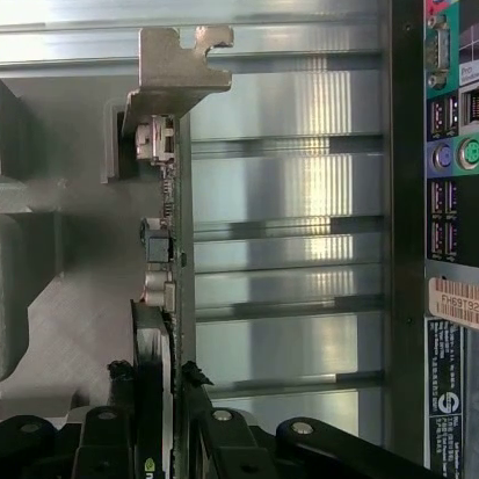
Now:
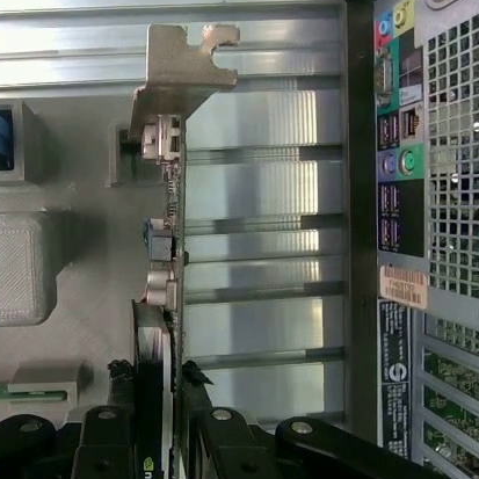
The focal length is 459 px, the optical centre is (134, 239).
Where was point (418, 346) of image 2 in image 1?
[473, 373]
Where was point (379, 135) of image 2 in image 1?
[430, 122]
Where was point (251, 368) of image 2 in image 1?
[273, 396]
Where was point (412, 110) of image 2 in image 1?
[477, 90]
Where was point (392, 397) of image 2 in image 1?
[442, 432]
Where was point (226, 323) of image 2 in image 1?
[245, 343]
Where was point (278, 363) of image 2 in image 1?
[305, 390]
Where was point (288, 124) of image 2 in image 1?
[317, 111]
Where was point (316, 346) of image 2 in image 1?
[348, 369]
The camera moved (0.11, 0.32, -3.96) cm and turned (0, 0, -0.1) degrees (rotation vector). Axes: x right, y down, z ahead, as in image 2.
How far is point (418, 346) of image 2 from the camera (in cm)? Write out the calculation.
Same point in image 1: (473, 373)
Lens distortion: too large to triangulate
Depth: about 25.1 cm
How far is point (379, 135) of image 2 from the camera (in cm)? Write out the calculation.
Same point in image 1: (430, 122)
Lens distortion: small
With the camera's turn undone = (430, 122) rotated by (0, 0, 0.1) degrees = (430, 123)
Parallax in x = 430 - 379 = 51 px
Pixels from centre = 430 - 134 = 296 px
Depth = (focal length * move right - pixels from centre * move ahead) / parallax = (459 * 0.11 - 296 * (-3.96)) / 51 = (50.49 - (-1172.16)) / 51 = 1222.65 / 51 = 24.0 cm
